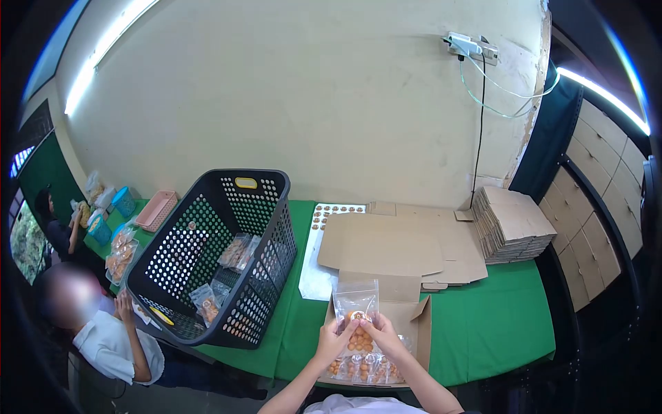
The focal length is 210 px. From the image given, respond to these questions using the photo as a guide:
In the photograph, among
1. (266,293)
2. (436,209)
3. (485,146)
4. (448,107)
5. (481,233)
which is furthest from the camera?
(436,209)

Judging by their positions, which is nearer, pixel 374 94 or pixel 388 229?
pixel 374 94

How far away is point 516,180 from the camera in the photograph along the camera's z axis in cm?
78.3

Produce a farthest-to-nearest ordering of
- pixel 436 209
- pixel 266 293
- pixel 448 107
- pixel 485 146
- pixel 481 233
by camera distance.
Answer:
pixel 436 209
pixel 481 233
pixel 485 146
pixel 448 107
pixel 266 293

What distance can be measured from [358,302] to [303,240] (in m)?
0.503

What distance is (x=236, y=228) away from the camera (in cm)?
89.6

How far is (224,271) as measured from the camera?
81.5cm

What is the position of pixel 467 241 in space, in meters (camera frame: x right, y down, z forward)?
(0.595, 0.139, 0.803)

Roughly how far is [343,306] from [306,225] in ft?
1.801

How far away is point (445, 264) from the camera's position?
729 millimetres

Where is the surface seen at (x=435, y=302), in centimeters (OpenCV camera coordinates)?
(37.6, 34.5, 67.0)

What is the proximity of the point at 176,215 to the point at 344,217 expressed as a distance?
71.8 centimetres

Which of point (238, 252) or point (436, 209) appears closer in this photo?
point (238, 252)

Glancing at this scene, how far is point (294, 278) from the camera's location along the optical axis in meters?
0.762

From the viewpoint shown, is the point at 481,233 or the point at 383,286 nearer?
the point at 383,286

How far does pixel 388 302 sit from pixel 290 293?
0.357m

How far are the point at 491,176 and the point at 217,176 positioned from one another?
1.198 metres

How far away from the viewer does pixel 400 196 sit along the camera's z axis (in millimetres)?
973

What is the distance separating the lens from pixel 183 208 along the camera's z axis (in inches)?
25.45

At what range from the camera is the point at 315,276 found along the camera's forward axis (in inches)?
30.83

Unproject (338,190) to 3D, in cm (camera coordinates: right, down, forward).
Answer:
(1.8, -9.4, 102.6)

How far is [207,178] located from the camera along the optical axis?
72.0 centimetres

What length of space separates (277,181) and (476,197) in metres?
0.913
